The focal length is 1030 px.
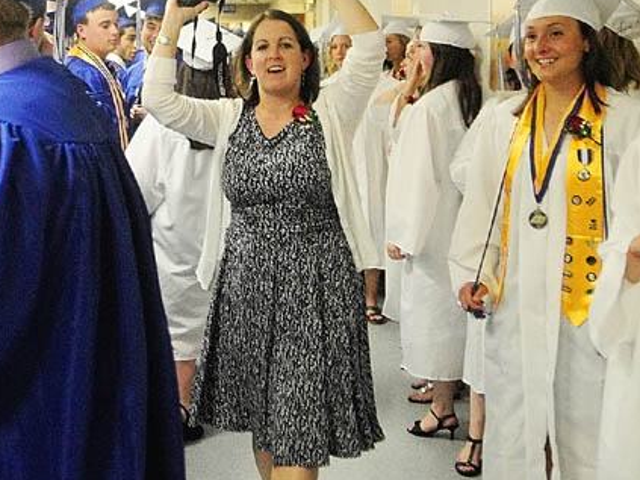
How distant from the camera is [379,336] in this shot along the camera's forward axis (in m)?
6.02

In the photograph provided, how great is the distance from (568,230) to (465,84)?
5.96 feet

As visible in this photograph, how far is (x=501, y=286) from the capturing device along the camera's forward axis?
9.24 feet

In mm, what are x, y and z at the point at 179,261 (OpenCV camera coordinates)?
(-580, 88, 4250)

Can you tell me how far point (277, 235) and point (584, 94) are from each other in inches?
35.6

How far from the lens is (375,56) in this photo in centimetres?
290

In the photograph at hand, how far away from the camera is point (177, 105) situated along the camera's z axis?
2.85 metres

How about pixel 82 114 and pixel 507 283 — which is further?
pixel 507 283

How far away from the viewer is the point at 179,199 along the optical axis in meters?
4.13

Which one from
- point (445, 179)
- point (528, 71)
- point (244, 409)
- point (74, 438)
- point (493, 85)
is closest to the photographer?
point (74, 438)

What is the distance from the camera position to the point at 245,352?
2.73 metres

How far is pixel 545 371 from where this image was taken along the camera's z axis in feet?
8.91

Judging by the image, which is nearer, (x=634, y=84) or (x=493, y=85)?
(x=634, y=84)

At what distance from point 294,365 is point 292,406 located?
106 mm

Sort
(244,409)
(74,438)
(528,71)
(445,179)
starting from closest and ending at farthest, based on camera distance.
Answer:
1. (74,438)
2. (244,409)
3. (528,71)
4. (445,179)

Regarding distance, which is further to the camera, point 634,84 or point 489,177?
point 634,84

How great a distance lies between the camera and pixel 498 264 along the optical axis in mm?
2860

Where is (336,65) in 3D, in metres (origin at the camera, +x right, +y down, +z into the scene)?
(0.12, -1.26, 7.47)

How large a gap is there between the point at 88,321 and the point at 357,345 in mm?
1328

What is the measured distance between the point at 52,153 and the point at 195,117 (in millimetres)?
1378

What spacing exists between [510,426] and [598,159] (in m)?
0.76

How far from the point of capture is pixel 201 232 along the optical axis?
424cm

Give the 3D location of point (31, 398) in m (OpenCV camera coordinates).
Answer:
(-0.43, 0.23, 1.52)
